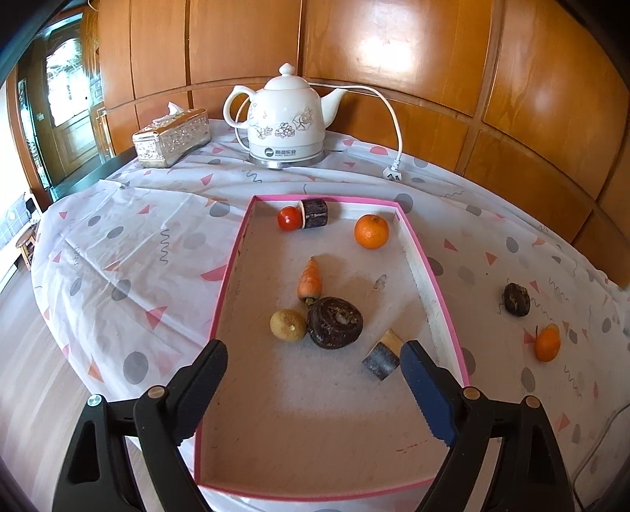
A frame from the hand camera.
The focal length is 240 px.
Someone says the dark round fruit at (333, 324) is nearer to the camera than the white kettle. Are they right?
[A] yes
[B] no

A

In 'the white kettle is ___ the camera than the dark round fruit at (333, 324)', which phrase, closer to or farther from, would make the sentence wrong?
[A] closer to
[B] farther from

A

